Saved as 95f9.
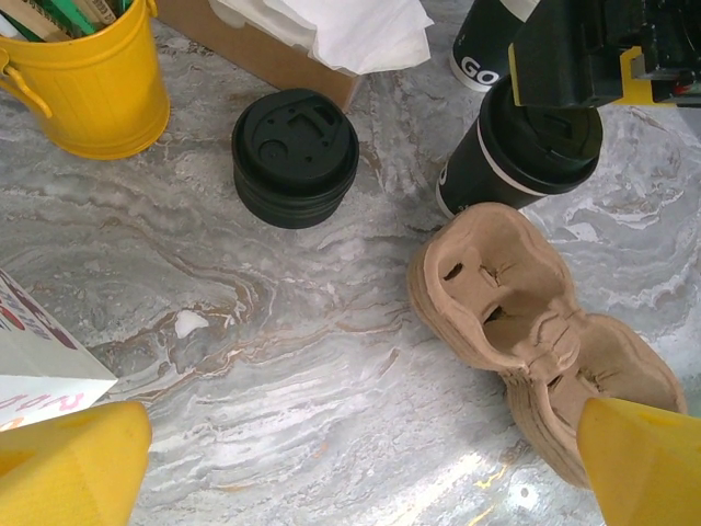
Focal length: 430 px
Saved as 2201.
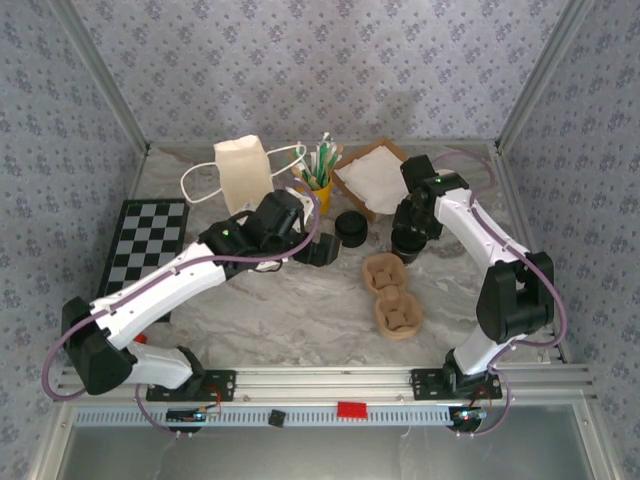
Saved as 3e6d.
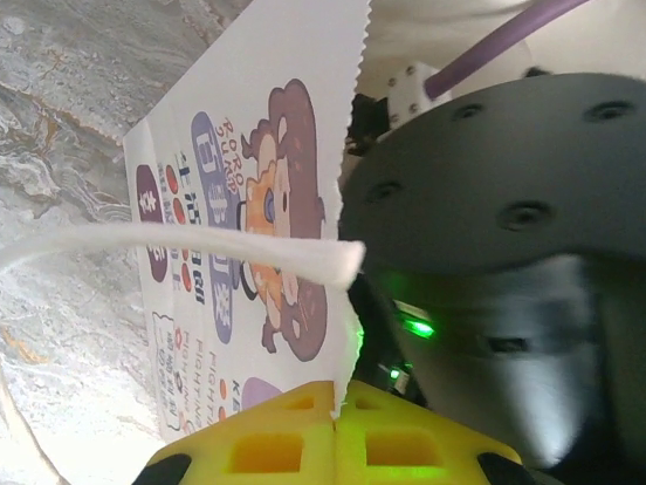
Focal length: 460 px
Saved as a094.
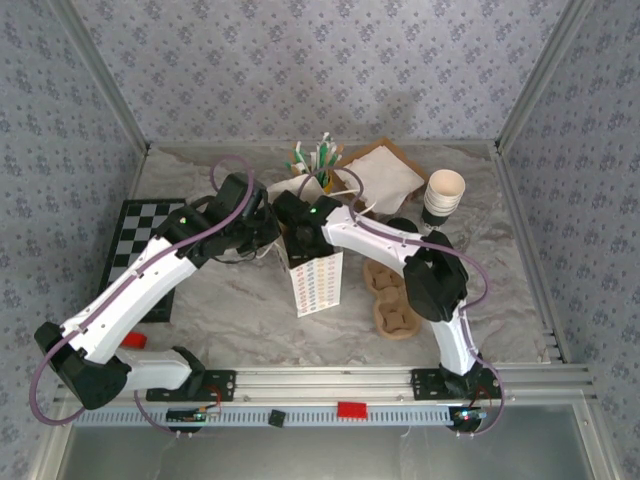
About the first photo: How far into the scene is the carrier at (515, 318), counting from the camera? 31.2 cm.
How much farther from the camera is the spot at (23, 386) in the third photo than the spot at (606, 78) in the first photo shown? 7.8 cm.
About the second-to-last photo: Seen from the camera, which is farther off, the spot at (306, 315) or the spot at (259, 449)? The spot at (306, 315).
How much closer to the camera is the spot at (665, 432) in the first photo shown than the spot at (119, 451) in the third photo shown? 23.3 cm.
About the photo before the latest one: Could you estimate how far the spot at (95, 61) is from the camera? 29.5 cm.
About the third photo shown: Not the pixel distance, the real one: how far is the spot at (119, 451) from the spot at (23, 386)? 7.5 cm.
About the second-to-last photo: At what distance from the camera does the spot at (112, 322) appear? 30.3 cm.
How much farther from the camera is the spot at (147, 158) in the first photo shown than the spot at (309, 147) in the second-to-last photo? 23.5 cm.
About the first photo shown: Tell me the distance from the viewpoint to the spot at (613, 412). 8.2 cm.
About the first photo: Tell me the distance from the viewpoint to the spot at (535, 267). 31.8 cm.
